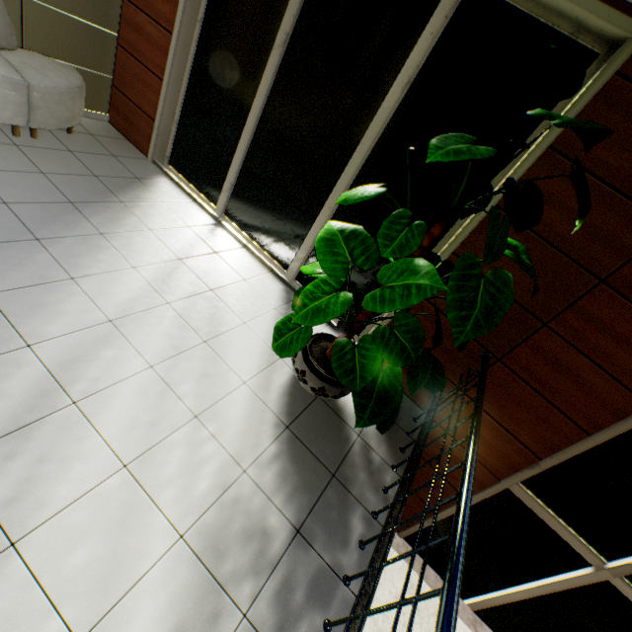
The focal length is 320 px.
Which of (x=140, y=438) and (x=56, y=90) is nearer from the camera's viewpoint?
(x=140, y=438)

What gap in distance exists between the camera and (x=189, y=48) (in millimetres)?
3807

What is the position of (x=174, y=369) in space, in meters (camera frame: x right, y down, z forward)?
(-1.07, 0.40, 2.38)

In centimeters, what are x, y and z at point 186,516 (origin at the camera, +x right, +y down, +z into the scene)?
(-73, 113, 177)

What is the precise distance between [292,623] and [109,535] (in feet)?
3.47

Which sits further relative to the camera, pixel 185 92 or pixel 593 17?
pixel 185 92

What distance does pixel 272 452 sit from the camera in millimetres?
2299

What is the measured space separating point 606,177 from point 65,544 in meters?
3.92

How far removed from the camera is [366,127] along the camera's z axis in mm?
3121

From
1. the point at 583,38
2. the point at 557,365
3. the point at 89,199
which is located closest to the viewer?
the point at 583,38

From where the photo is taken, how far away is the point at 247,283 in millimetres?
3592

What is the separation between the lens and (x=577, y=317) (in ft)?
8.51

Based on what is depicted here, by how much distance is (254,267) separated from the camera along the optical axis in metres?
3.91

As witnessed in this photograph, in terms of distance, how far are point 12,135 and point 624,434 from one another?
671 cm

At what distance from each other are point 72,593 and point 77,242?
2549mm

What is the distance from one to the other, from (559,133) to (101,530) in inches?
149

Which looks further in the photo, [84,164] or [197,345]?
[84,164]

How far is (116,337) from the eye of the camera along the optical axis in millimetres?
2326

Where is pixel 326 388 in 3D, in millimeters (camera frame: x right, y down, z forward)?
(87, 607, 2645)

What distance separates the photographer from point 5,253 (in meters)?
2.36

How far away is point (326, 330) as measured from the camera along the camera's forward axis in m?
3.72

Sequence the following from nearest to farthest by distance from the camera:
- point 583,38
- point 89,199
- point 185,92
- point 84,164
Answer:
point 583,38, point 89,199, point 84,164, point 185,92

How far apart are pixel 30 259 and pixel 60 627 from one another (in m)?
2.35
